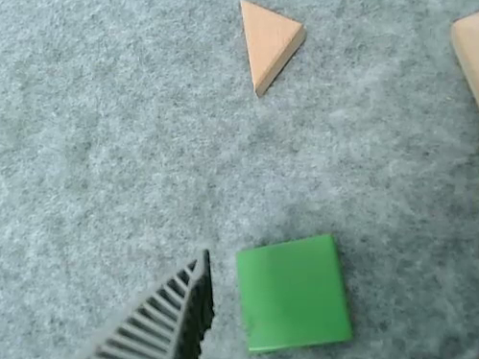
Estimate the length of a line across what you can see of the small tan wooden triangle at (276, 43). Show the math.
Real span ≈ 2.4 cm
Edge pixels: (246, 48), (303, 39)
Apparent span = √((303 − 246)² + (48 − 39)²) = 58 px
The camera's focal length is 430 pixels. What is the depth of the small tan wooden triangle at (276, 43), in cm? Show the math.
Depth = focal length × real span ÷ apparent span = 430 × 2.4 ÷ 58 = 17.8 cm
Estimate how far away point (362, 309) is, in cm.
14.6
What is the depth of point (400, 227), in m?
0.149
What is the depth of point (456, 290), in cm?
13.9
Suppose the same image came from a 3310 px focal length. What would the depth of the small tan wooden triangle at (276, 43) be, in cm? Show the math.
Depth = focal length × real span ÷ apparent span = 3310 × 2.4 ÷ 58 = 137.0 cm
